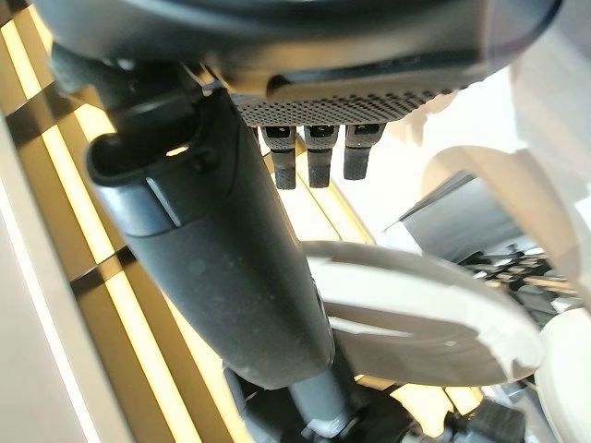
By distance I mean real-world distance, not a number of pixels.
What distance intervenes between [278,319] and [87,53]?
0.065 meters

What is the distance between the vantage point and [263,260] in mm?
63

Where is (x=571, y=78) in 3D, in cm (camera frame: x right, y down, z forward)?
(12.6, -6.8, 12.6)

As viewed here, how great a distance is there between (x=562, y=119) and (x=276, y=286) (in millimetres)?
171

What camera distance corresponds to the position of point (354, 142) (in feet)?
0.514

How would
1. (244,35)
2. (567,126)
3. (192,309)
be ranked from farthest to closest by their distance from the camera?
(567,126) → (192,309) → (244,35)

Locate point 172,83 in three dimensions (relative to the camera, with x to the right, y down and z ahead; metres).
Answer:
(-0.021, -0.025, 0.047)

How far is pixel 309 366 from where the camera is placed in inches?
3.62

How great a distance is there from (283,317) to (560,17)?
16.5 centimetres

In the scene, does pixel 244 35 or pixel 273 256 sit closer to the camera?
pixel 244 35

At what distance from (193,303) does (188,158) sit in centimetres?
3.2

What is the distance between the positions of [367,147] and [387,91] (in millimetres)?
110

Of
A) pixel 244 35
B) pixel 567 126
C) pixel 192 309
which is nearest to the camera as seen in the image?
pixel 244 35

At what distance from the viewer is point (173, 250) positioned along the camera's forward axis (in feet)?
0.176

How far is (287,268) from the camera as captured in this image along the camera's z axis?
69 millimetres

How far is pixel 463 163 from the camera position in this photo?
9.07 inches

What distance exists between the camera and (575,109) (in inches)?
5.20

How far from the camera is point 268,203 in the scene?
62mm

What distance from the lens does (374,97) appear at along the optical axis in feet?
0.215

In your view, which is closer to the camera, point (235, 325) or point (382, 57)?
point (382, 57)

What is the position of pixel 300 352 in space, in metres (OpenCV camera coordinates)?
(0.002, 0.037, 0.085)

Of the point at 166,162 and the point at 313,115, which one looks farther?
the point at 313,115
